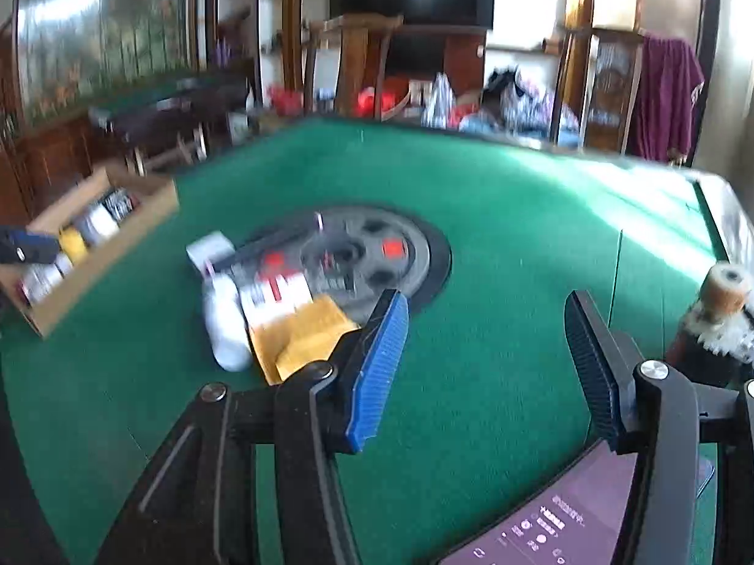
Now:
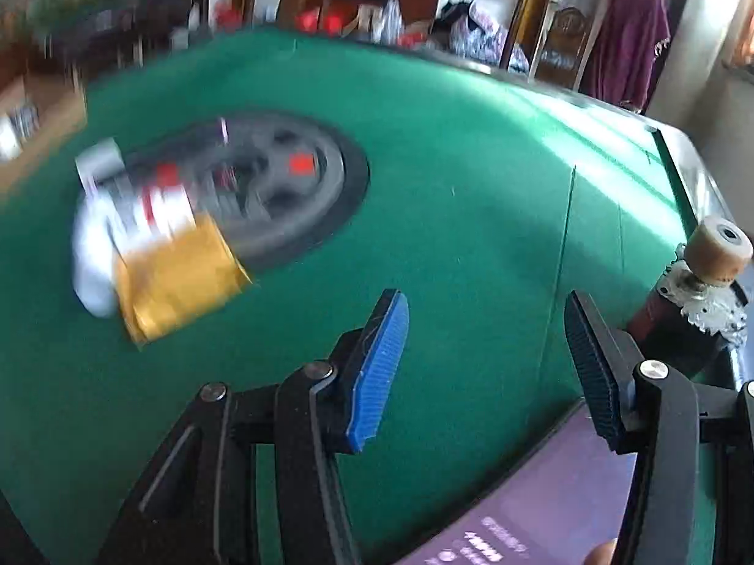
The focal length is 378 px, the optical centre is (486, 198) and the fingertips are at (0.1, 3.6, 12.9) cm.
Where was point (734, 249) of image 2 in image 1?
[734, 287]
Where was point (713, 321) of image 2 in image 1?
[726, 344]
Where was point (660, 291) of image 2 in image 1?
[682, 326]
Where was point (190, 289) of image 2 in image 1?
[319, 349]
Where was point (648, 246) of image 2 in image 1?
[688, 293]
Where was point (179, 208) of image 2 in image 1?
[300, 288]
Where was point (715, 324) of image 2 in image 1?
[727, 347]
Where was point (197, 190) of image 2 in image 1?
[310, 274]
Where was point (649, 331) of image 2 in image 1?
[678, 360]
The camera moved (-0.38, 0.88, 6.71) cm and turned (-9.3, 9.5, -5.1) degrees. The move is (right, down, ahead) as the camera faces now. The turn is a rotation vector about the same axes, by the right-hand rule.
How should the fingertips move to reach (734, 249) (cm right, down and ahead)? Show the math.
Same point in image 1: (734, 287)
Lens distortion: too large to triangulate
Depth ≈ 15.2 cm
Right of the camera ≈ 12.0 cm
Down from the camera ≈ 2.5 cm
Offset = (right, down, depth) − fingertips = (12.0, 2.5, 15.2) − (0.1, 3.6, 12.9) = (11.9, -1.1, 2.3) cm
Between the fingers? no
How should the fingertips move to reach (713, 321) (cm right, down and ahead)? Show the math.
Same point in image 1: (726, 344)
Lens distortion: too large to triangulate
Depth ≈ 15.5 cm
Right of the camera ≈ 11.3 cm
Down from the camera ≈ 6.1 cm
Offset = (right, down, depth) − fingertips = (11.3, 6.1, 15.5) − (0.1, 3.6, 12.9) = (11.2, 2.5, 2.6) cm
Between the fingers? no
